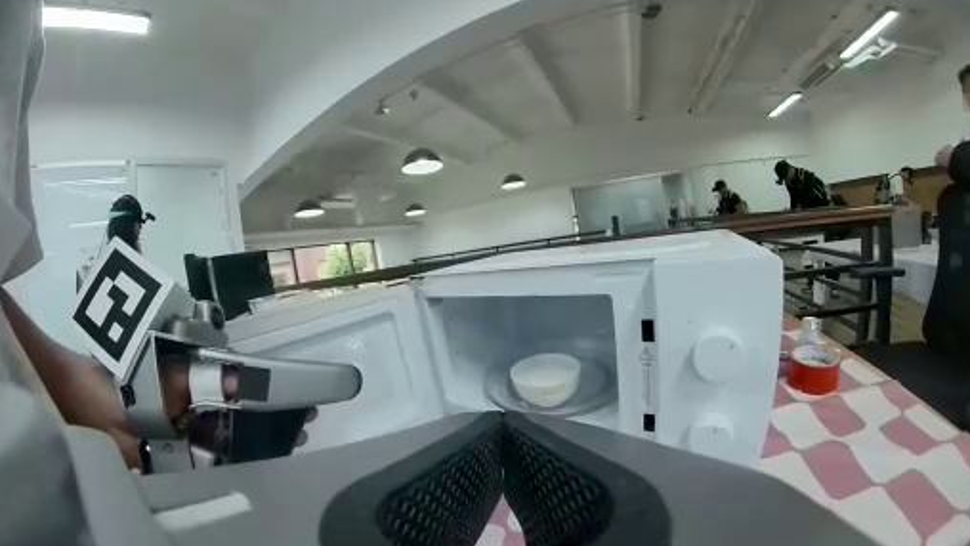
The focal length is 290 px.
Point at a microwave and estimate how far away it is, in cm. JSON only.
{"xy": [667, 321], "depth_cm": 20.9}
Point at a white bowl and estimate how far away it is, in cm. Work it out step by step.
Location: (545, 380)
Edge pixels: (512, 380), (577, 380)
Apparent size = 577 − 512 = 65 px
Physical size ≈ 8.8 cm
Distance from the camera = focal length × physical size / apparent size = 290 × 8.8 / 65 = 39.3 cm
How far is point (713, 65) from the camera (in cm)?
311.7
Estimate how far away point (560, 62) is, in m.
3.464
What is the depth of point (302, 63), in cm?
165.7
